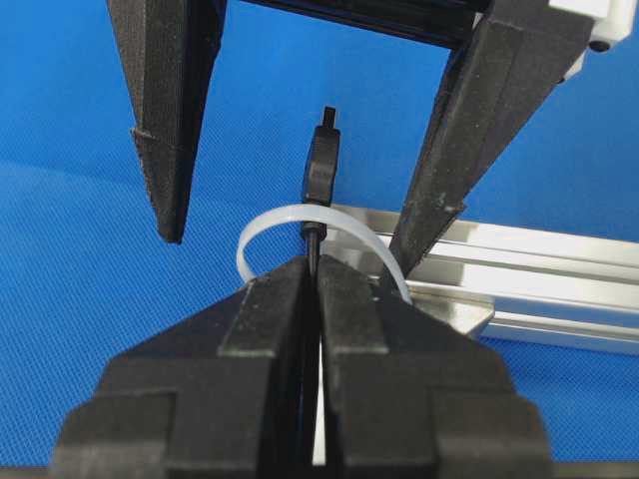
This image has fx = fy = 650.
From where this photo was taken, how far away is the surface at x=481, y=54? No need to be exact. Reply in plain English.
Looks like 0.12m.
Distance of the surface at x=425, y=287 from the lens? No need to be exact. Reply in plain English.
The camera is 0.21m from the surface at x=425, y=287.
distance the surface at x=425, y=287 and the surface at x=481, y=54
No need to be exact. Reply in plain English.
Close to 0.10m.
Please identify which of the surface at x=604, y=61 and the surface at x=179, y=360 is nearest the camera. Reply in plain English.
The surface at x=179, y=360, by the look of it.
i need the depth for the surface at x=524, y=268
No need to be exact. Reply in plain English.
Approximately 0.21m.
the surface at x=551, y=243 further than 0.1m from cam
yes
